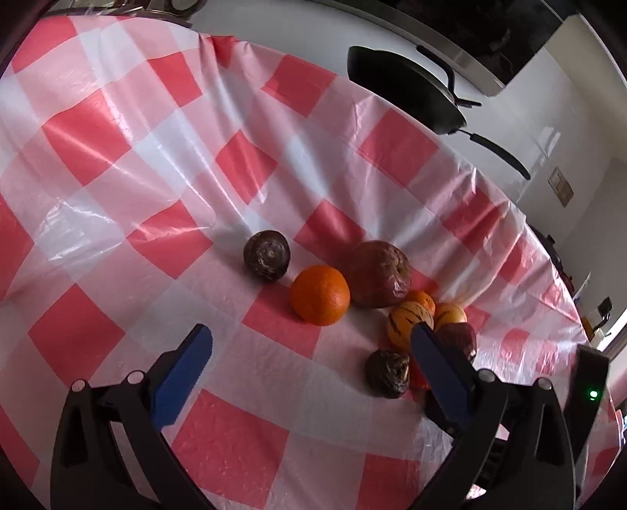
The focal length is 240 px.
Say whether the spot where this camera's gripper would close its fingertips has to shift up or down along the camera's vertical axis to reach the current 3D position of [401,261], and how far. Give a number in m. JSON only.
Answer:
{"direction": "up", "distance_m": 0.031}

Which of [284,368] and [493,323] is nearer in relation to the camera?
[284,368]

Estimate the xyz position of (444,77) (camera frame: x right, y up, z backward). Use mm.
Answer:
(430, 591, -534)

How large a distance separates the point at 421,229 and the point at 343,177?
3.72 inches

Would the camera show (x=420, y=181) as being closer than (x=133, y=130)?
No

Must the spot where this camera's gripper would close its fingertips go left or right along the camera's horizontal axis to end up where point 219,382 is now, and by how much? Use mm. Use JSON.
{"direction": "left", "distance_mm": 54}

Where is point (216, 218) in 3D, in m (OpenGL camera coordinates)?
(-0.086, 0.036, -0.202)

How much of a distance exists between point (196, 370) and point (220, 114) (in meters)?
0.218

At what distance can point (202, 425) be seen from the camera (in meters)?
0.097

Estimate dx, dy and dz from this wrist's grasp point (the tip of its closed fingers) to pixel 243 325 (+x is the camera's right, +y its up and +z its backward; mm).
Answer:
(-48, -12, -29)

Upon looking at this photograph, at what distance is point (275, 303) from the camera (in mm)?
188

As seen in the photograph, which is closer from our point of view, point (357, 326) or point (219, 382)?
point (219, 382)

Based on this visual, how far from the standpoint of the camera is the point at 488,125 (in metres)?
0.571

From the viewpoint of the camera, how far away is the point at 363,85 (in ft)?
1.304

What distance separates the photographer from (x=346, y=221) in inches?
9.43

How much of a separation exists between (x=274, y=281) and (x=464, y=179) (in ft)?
0.662

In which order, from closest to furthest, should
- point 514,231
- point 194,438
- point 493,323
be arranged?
point 194,438, point 514,231, point 493,323

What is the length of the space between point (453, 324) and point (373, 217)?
14.2cm

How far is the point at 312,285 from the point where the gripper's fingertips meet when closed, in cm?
4.2

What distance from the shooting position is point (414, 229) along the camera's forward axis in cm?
23.0

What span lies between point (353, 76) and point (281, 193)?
1.225 feet

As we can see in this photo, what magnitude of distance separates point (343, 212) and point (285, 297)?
10.2 cm

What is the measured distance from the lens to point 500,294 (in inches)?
9.46

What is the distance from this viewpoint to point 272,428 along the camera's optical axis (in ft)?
0.373

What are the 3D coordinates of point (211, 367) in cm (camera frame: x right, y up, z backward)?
(-6.1, -6.5, -12.5)

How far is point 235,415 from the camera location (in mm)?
110

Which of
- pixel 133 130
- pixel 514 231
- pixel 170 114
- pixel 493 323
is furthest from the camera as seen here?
pixel 493 323
